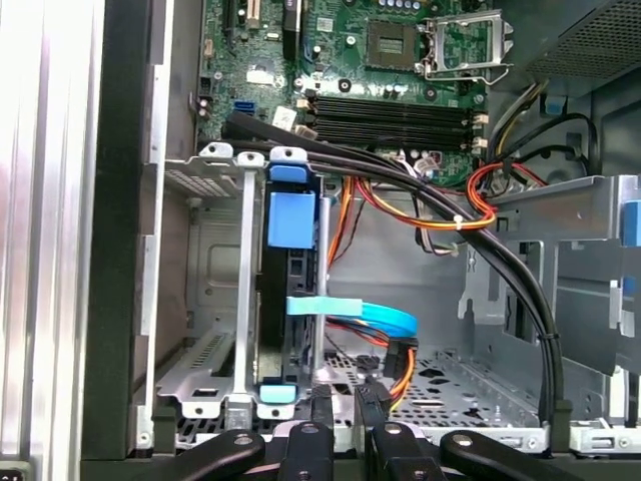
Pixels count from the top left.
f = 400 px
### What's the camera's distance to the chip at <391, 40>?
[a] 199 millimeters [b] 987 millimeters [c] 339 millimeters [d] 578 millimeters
c

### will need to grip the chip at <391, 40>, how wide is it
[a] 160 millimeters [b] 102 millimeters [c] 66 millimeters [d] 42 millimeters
d

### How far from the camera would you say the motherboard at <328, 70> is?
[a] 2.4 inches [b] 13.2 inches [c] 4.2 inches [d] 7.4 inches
b

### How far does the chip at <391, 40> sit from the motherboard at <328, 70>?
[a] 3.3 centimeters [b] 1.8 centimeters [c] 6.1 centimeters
c

